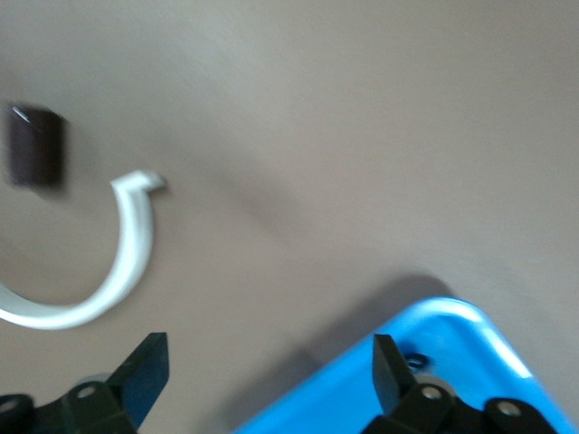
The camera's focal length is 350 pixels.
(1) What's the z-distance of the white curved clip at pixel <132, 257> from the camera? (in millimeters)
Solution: 266 mm
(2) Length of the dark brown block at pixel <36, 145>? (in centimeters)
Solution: 6.1 cm
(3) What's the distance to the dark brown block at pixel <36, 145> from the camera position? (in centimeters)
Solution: 26.2 cm
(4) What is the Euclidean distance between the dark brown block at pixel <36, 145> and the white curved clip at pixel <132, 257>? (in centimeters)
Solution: 11.1 cm
